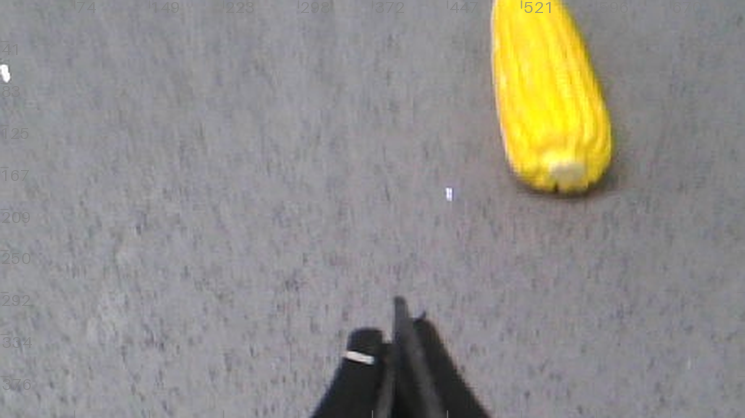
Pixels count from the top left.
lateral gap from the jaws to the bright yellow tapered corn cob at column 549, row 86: 7.6 centimeters right
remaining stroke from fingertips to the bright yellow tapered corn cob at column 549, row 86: 28.0 centimeters
